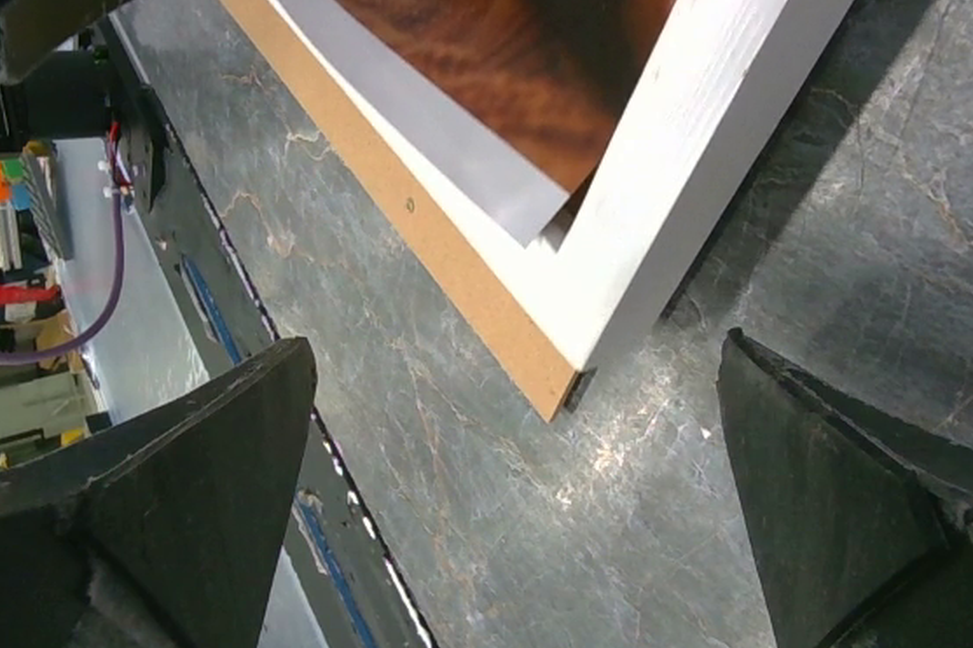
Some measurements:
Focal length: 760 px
Input: Tell me how much farther the gripper must advance to line up with the brown backing board at x=512, y=336. Give it in cm. Answer in a sentence.
Output: In the gripper's forward direction, the gap from the tips to the brown backing board at x=512, y=336 measures 4.5 cm.
